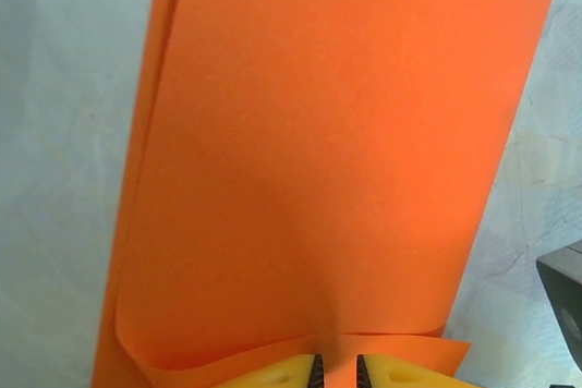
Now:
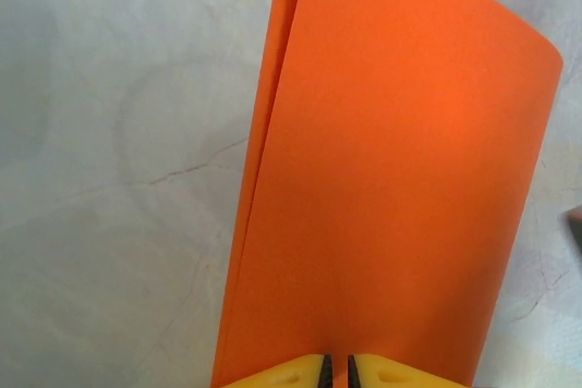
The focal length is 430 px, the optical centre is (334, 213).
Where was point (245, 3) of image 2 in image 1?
out of view
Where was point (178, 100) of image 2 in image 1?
out of view
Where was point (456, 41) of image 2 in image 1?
out of view
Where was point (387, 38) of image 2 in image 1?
out of view
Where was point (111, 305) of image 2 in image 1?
out of view
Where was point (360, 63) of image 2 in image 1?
out of view
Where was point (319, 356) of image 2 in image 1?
on the gripper
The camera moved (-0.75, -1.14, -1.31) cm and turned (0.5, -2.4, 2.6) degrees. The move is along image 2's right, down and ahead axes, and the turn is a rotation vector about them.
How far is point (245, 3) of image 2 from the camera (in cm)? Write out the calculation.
Match in image 1: out of view, so can't triangulate
Estimated depth: about 6.4 cm
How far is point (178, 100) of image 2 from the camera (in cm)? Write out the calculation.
Match in image 1: out of view, so can't triangulate
Estimated depth: about 6.0 cm
